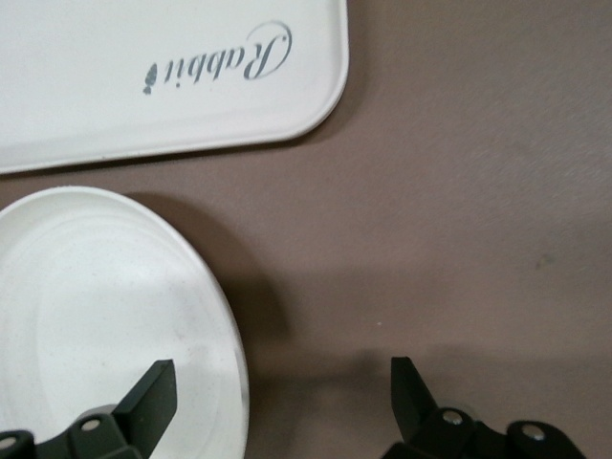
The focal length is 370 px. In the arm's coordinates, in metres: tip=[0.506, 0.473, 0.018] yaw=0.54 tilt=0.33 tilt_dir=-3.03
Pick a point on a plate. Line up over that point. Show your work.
Plate: pixel (97, 316)
Where the gripper would land: (295, 355)
Error right in the image ≈ -0.114 m
Error up in the image ≈ 0.014 m
Image right, in the arm's axes = (cos(yaw), sin(yaw)) = (cos(0.54), sin(0.54)) = (0.858, 0.514)
Image up, in the arm's axes = (-sin(yaw), cos(yaw)) = (-0.514, 0.858)
Move = error right × image right + error up × image up = -0.114 × (0.858, 0.514) + 0.014 × (-0.514, 0.858) = (-0.105, -0.047) m
Target = tip + move = (0.506, 0.473) + (-0.105, -0.047) = (0.401, 0.426) m
Distance to move = √((-0.105)² + (-0.047)²) = 0.115 m
Lined up already (within 0.02 m)? 0.115 ≥ 0.02, so no
